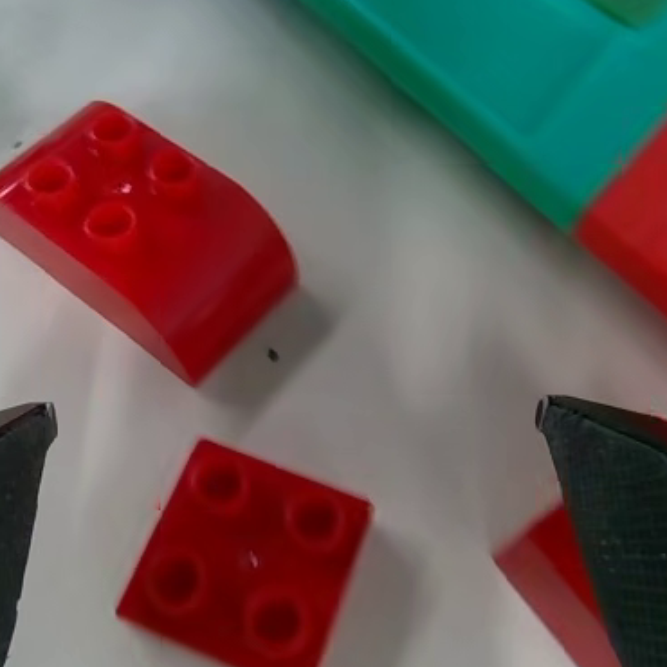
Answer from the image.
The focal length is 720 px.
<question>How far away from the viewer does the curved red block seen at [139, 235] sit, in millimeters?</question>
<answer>Depth: 129 millimeters.</answer>
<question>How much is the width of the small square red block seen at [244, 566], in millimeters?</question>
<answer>30 millimeters wide.</answer>
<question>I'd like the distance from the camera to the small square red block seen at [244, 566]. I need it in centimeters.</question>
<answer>Depth: 10.8 centimeters.</answer>
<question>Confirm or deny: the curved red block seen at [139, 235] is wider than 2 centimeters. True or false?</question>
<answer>True</answer>
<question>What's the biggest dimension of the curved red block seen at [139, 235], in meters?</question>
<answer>Roughly 0.057 meters.</answer>
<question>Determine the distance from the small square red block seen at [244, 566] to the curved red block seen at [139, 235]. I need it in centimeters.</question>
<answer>Looks like 6.1 centimeters.</answer>
